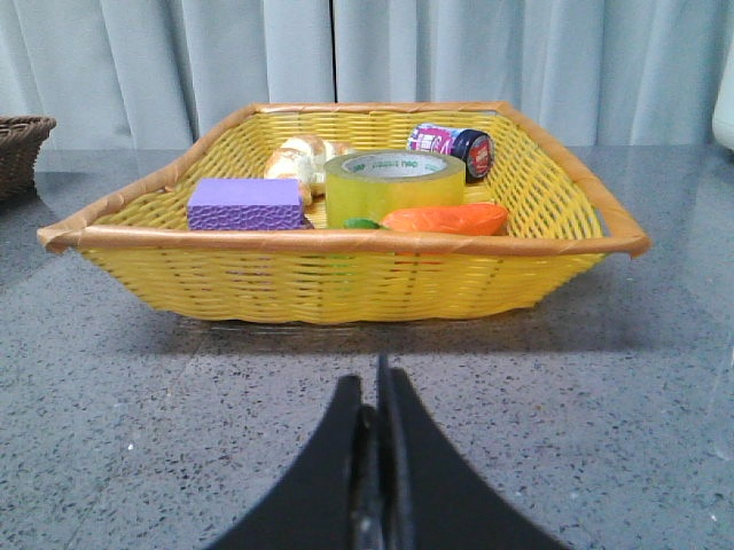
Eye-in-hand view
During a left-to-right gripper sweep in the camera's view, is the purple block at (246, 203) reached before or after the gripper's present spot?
before
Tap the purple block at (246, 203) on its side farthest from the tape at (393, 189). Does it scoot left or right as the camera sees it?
right
